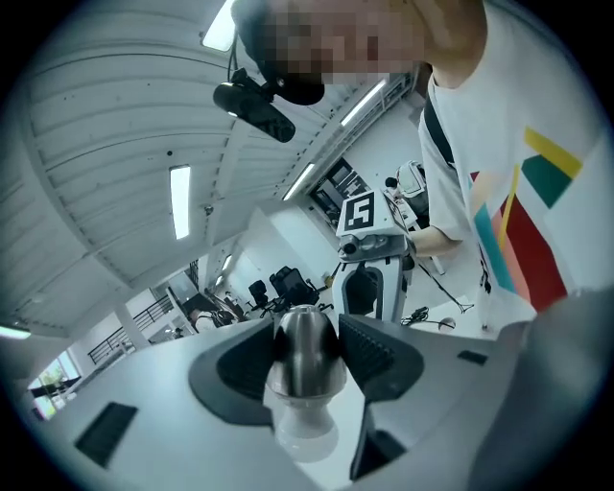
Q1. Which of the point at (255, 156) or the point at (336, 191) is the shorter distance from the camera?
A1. the point at (255, 156)

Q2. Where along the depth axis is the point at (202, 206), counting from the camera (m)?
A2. 1.87 m

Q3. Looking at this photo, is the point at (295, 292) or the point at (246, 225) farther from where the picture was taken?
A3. the point at (246, 225)

